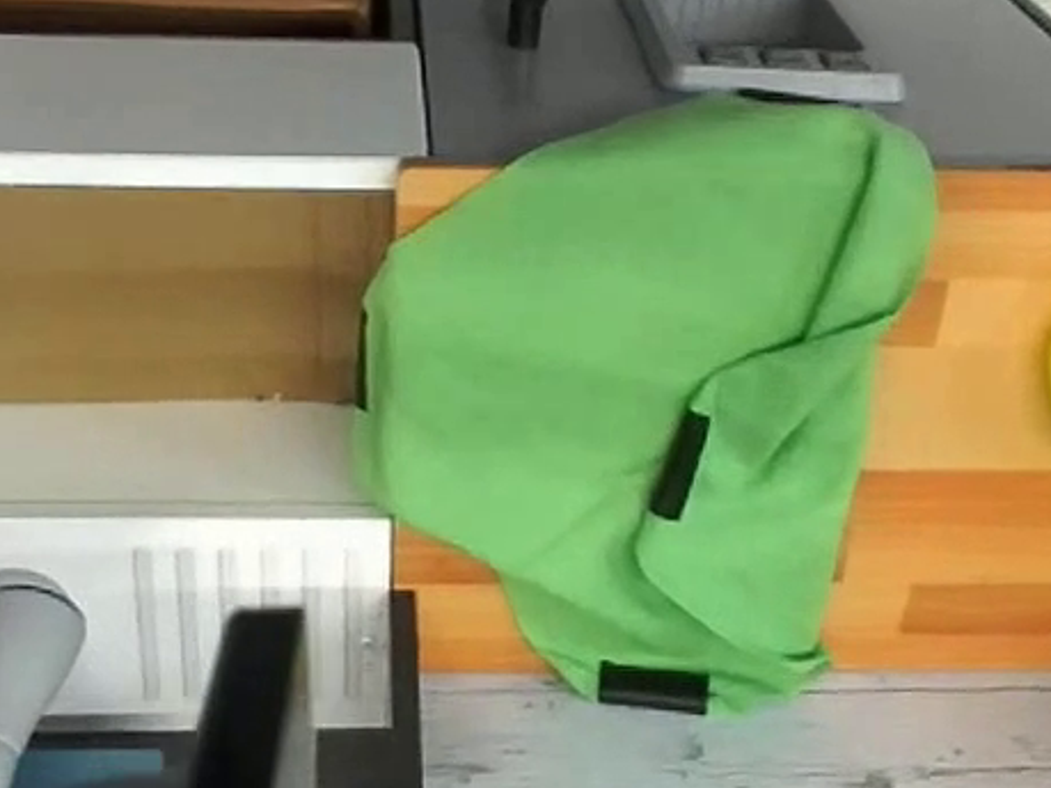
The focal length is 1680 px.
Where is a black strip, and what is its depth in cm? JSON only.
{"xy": [688, 427], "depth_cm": 69.7}
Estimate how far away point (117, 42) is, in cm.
79.1
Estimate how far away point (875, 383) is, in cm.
71.2
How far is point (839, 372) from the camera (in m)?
0.680
